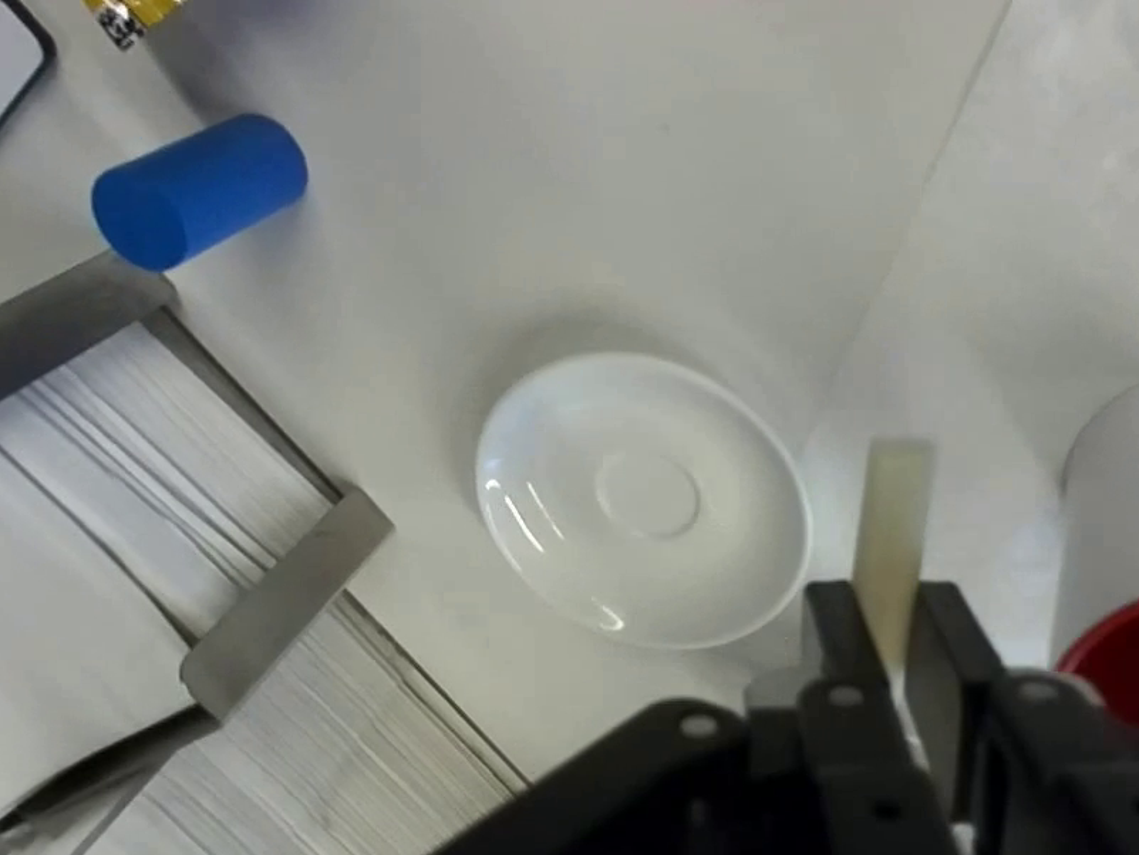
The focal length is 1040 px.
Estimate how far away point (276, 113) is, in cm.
32.6
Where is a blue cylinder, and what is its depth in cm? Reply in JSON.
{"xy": [198, 189], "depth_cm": 29.3}
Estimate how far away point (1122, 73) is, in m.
0.258
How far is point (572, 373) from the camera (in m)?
0.330
